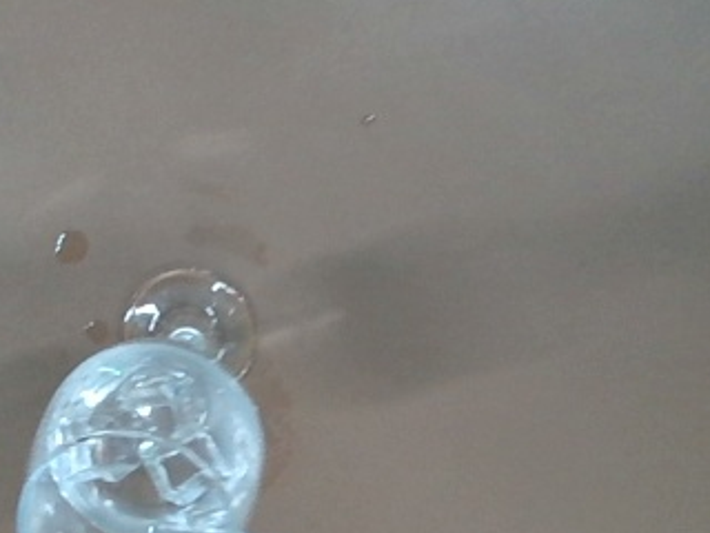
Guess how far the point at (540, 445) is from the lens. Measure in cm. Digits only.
46.3
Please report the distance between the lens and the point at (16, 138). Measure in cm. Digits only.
40.6
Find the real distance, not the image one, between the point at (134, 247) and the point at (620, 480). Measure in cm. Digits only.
28.3
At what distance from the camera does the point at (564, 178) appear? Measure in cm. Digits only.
43.3
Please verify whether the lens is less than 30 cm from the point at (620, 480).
No.
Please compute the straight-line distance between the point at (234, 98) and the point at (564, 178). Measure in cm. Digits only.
16.5
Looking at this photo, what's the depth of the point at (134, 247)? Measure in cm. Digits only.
42.2
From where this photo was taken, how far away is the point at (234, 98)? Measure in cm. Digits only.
41.0
